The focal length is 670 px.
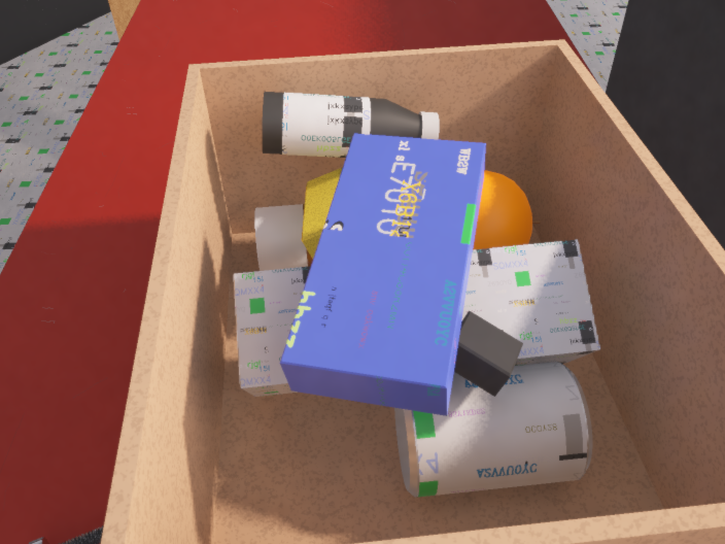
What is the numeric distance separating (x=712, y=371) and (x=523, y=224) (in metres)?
0.175

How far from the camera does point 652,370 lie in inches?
16.65

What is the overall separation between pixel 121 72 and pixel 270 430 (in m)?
0.607

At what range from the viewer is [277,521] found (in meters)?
0.422

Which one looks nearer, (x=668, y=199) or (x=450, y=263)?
(x=450, y=263)

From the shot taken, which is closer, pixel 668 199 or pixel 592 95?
pixel 668 199

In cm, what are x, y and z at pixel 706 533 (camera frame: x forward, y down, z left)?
(24.6, 9.6, -12.6)

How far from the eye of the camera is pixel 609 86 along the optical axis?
4.583 ft

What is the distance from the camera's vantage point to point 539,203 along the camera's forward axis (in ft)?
1.990

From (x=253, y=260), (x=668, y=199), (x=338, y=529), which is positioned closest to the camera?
(x=668, y=199)

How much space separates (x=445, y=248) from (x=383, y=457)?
0.168m

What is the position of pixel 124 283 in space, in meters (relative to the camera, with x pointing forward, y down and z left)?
(0.586, 0.010, 0.210)

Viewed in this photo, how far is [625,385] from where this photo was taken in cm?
46.3

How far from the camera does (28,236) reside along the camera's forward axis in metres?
0.635

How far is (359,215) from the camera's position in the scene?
0.384 meters

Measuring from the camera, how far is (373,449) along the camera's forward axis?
0.458 m

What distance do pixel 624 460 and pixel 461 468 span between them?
0.434ft
